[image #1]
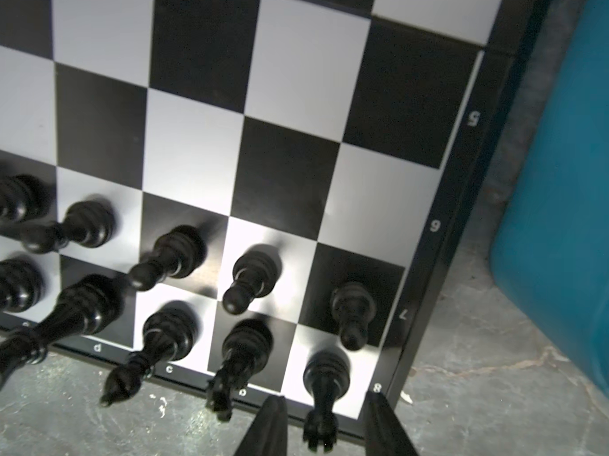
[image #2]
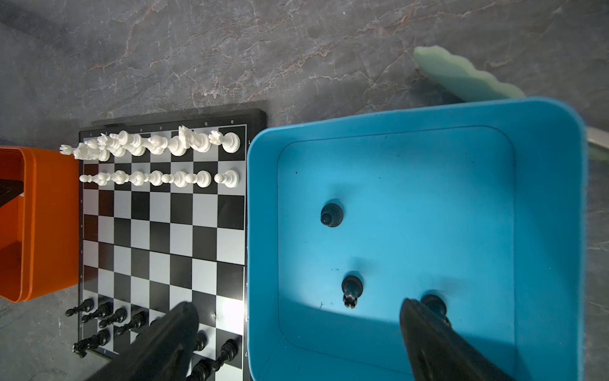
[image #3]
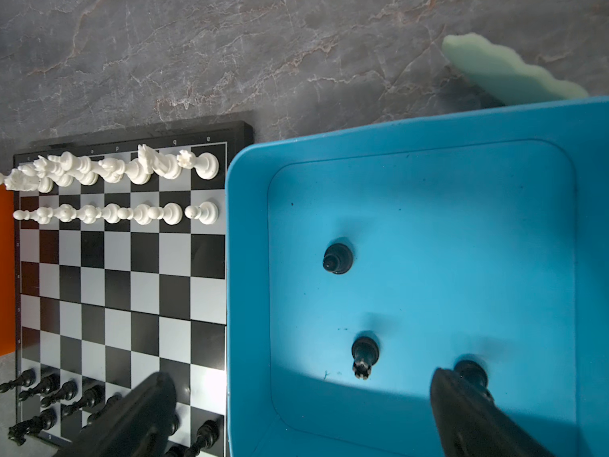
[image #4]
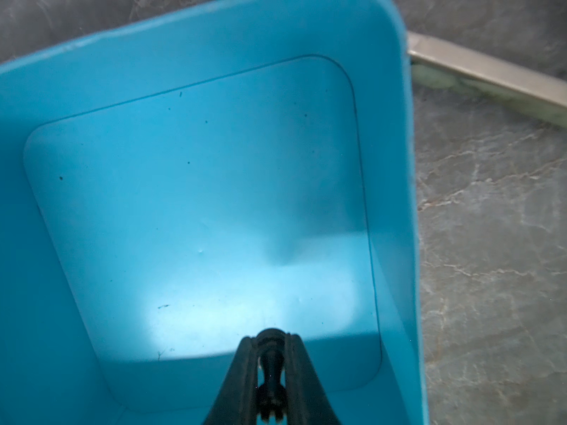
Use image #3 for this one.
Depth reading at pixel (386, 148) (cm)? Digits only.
16.2
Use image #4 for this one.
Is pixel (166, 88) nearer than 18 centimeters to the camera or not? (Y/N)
Y.
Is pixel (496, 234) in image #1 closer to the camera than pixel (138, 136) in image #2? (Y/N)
Y.
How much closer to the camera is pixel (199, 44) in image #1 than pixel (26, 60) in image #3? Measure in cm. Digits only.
20.3
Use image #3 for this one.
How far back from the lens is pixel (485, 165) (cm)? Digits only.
15.8
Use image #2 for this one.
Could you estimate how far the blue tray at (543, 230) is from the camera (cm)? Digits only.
12.2
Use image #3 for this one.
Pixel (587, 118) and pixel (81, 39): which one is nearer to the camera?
pixel (587, 118)
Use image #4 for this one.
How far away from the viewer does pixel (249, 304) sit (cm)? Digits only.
14.2
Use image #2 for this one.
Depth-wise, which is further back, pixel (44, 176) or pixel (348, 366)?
pixel (44, 176)
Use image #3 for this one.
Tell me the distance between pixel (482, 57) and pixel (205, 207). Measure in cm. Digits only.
18.3
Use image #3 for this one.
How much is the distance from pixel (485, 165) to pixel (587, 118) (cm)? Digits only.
4.8
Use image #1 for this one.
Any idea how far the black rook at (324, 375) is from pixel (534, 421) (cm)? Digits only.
10.0
